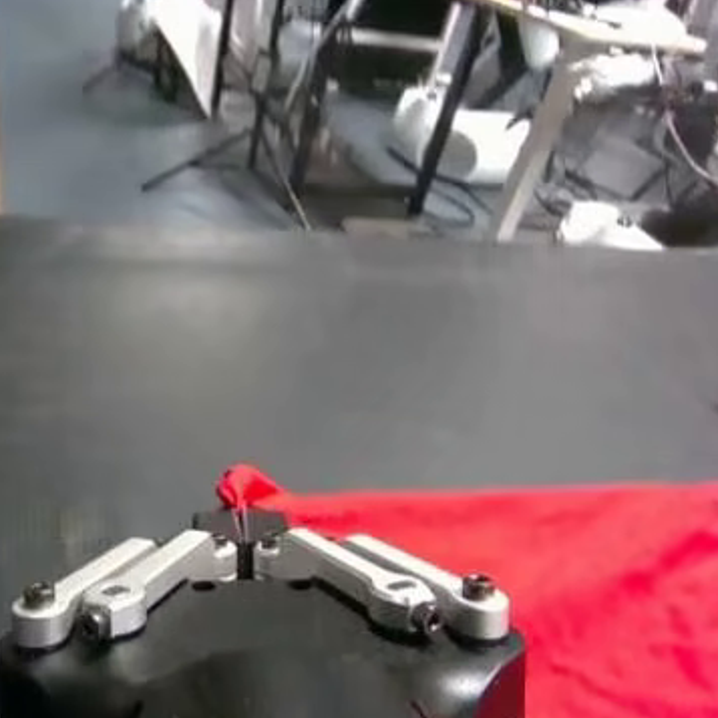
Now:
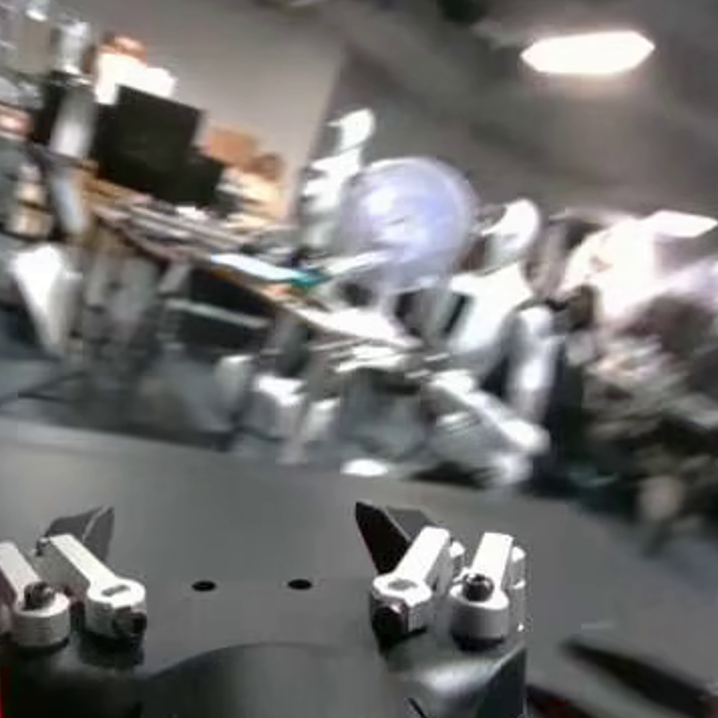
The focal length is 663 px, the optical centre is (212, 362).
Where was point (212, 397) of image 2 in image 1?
[387, 143]
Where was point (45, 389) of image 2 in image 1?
[211, 156]
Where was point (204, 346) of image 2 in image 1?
[368, 83]
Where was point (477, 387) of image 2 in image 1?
out of view
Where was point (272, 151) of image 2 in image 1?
out of view
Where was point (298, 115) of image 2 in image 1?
out of view
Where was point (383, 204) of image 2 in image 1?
out of view
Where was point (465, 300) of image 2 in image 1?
out of view
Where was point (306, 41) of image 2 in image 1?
out of view
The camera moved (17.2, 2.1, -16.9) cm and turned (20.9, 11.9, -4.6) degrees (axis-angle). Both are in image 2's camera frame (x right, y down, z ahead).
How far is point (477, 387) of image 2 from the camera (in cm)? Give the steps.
Match in image 1: out of view, so can't triangulate
Depth by eye: about 204.9 cm
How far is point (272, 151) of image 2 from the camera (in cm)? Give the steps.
Match in image 1: out of view, so can't triangulate
Depth by eye: about 716.9 cm
